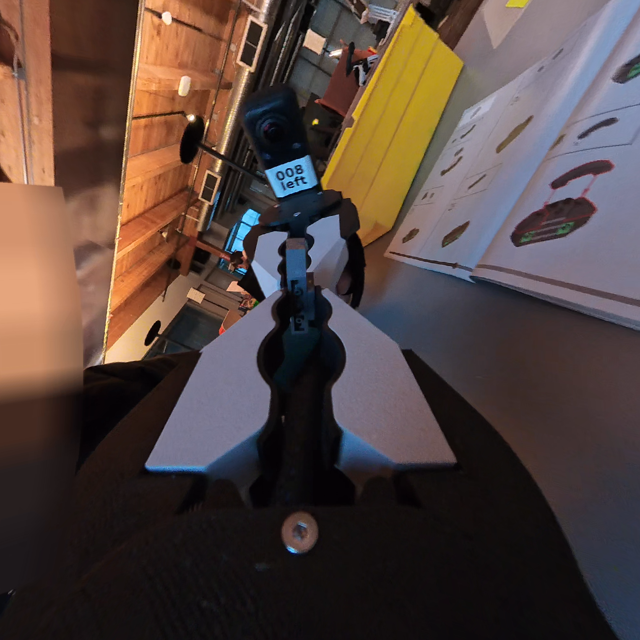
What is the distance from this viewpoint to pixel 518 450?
12.8 cm

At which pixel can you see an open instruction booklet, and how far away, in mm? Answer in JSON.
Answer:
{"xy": [574, 189], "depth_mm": 142}

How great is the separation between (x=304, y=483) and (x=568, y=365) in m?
0.209

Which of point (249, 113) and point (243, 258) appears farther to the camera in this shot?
point (243, 258)

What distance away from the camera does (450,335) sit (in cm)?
19.9

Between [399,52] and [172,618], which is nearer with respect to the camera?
[172,618]

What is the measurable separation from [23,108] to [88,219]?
95.8cm

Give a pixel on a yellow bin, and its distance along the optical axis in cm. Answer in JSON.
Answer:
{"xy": [387, 130], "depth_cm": 39.2}

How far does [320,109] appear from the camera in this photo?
192.14 inches

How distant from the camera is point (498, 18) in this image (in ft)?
1.272

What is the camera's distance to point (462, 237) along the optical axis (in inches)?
9.09

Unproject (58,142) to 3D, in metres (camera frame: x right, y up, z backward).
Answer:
(-2.329, 1.585, -2.599)

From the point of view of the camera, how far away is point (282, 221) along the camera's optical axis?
24.6 centimetres

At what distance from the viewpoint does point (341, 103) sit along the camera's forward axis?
8.155ft

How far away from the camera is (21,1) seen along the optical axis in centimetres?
201.0

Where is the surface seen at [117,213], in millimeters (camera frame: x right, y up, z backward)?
(-2112, 1121, -3081)

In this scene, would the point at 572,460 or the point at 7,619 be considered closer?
the point at 7,619

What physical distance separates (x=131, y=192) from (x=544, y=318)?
6002 millimetres

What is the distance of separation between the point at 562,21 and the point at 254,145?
0.256 meters
